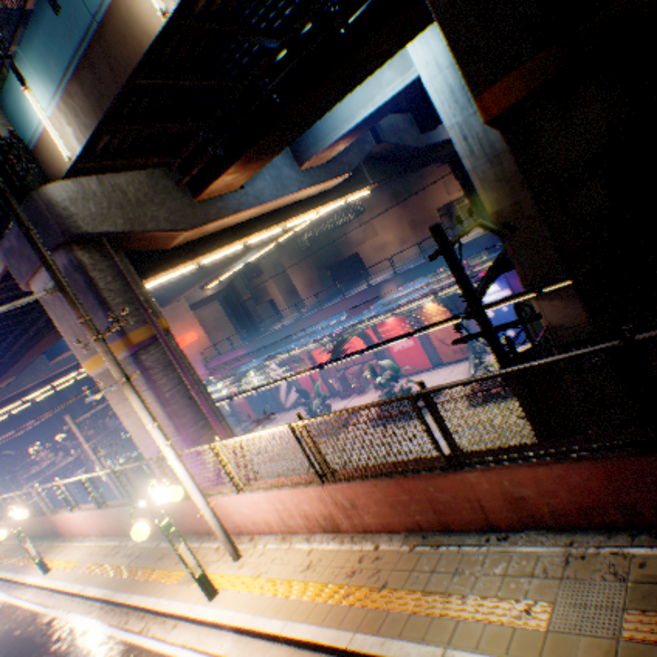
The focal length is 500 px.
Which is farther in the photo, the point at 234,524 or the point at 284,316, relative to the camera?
the point at 284,316

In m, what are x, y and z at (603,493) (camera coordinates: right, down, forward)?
(3.07, 1.84, 5.41)

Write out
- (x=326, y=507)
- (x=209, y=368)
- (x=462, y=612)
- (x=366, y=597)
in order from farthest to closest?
(x=209, y=368), (x=326, y=507), (x=366, y=597), (x=462, y=612)

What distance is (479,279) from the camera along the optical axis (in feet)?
61.5

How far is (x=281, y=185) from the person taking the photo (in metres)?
18.5

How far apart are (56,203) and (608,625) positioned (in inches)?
543

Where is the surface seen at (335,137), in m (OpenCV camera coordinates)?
(0.29, -6.93, 18.08)

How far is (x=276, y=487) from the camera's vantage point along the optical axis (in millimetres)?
9061

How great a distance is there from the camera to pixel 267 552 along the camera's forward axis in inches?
371

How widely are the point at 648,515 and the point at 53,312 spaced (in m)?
15.3

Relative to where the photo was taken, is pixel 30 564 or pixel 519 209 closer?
pixel 519 209

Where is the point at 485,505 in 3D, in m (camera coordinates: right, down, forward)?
(2.09, 2.34, 6.45)

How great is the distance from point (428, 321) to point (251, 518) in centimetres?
2481

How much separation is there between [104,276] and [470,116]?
11.6 m

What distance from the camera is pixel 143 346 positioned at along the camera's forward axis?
13.7 m

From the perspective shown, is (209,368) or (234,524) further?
(209,368)

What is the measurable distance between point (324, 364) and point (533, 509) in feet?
48.8

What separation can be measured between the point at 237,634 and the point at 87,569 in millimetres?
8349

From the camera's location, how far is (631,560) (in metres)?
5.09

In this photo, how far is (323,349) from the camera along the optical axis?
1559 inches

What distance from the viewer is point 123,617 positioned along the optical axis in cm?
1054

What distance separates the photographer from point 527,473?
19.2 ft

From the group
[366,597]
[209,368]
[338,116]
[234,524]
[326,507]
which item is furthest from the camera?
[209,368]
